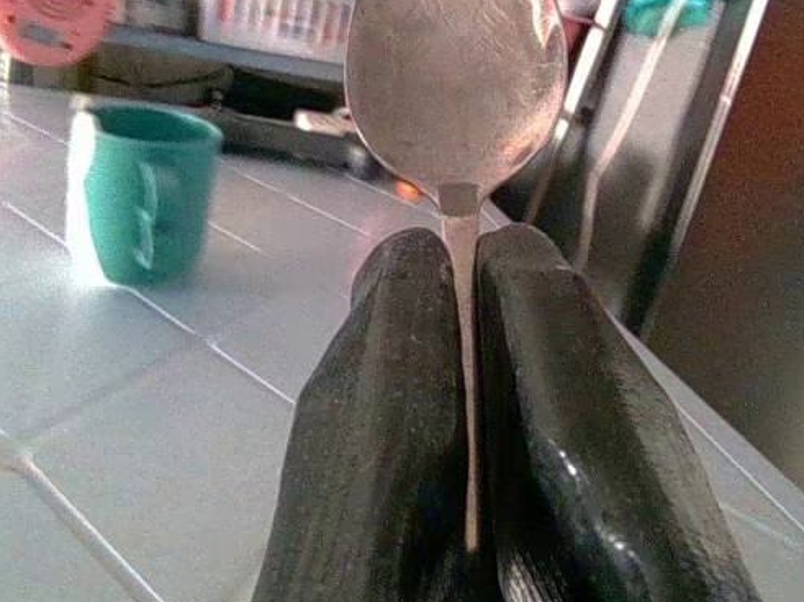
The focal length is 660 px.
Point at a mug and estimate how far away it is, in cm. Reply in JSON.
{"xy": [141, 162], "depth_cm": 34.2}
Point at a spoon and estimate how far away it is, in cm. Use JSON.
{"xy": [454, 64], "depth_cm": 11.7}
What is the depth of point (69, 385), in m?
0.291
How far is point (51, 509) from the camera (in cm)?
22.8
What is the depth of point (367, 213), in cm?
59.8
